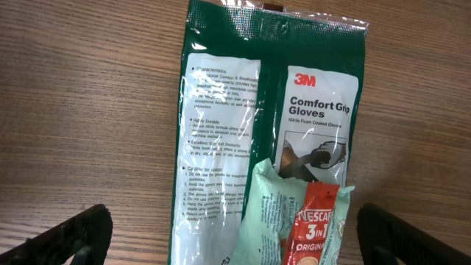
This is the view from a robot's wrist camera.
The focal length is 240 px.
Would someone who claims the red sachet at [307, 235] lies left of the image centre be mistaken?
yes

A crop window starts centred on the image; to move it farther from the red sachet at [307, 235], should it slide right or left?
left

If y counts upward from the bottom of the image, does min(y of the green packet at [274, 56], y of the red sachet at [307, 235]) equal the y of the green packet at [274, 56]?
no

